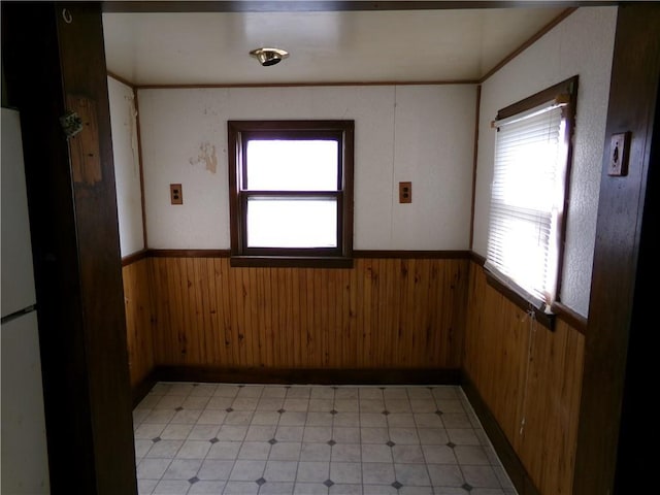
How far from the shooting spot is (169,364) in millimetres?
3451

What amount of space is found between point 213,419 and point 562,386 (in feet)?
7.38

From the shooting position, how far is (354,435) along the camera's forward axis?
2.72 meters

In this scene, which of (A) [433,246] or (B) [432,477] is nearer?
(B) [432,477]

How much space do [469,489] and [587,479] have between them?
1347mm

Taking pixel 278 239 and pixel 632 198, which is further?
pixel 278 239

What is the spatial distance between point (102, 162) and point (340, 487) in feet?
6.83

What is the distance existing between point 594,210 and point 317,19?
142 cm

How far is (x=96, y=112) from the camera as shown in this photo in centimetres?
98

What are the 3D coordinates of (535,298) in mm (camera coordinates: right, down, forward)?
(1015, 252, 2021)

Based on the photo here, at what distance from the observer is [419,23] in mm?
1908

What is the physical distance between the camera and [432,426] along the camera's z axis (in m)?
2.82

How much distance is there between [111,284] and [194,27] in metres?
1.46

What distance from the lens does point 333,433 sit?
2742 millimetres

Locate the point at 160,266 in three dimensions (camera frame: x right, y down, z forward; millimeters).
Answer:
(-1376, 155, 3324)

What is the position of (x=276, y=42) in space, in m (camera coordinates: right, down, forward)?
(-0.28, -1.09, 2.18)

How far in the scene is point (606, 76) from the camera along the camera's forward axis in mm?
1526

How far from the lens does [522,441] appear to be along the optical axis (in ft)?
7.26

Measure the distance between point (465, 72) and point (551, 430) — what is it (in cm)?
225

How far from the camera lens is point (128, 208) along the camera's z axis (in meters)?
3.03

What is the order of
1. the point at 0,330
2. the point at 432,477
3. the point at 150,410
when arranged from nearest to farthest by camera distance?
the point at 0,330, the point at 432,477, the point at 150,410

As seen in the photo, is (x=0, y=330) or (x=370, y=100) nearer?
(x=0, y=330)

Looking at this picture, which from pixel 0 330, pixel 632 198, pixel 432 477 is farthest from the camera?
pixel 432 477
